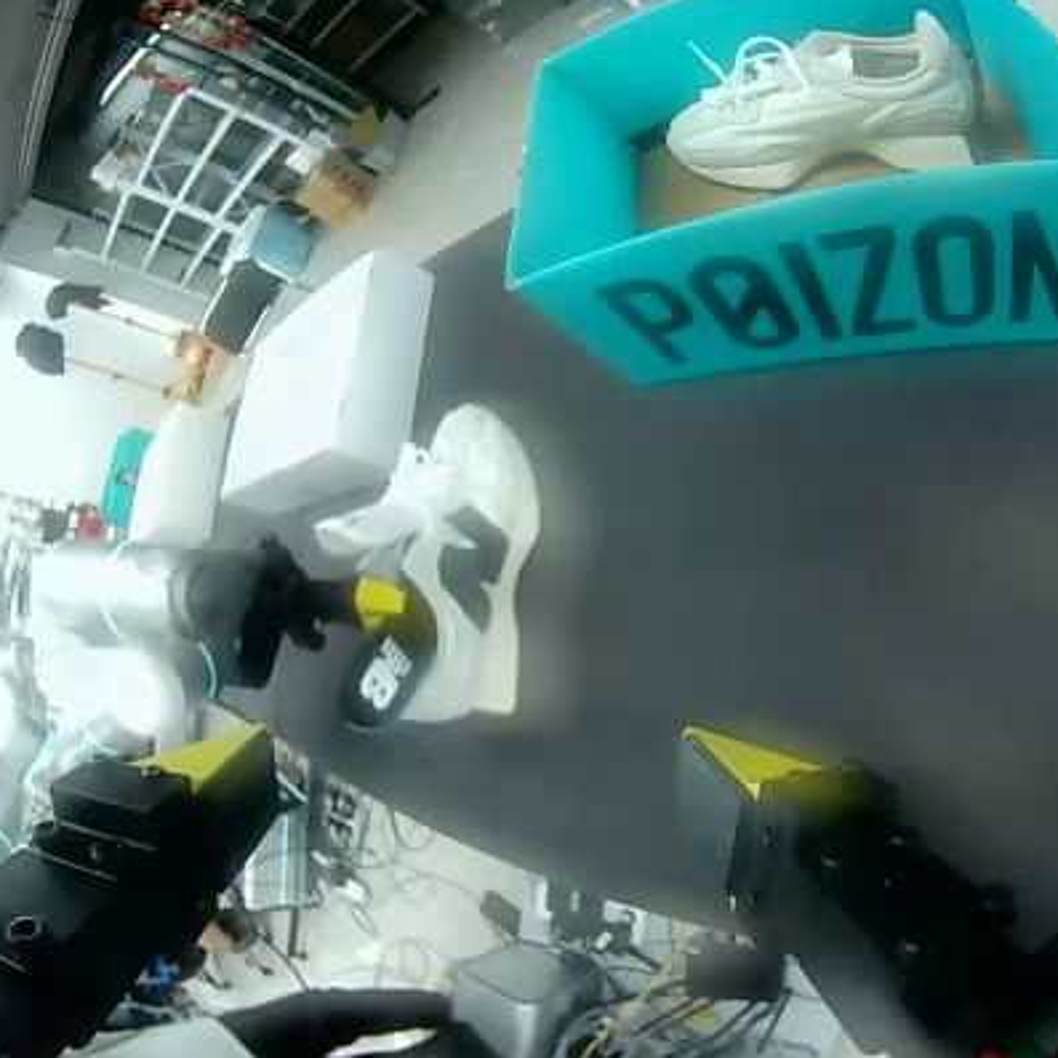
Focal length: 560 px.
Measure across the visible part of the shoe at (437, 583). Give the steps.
Actual size ~ 23.2 cm
Edges: (416, 449), (459, 715)
Size in pixels = sqrt((459 - 416)**2 + (715 - 449)**2) = 269 px
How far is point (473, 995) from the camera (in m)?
0.895
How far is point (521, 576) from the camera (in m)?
0.491
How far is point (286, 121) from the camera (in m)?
2.519
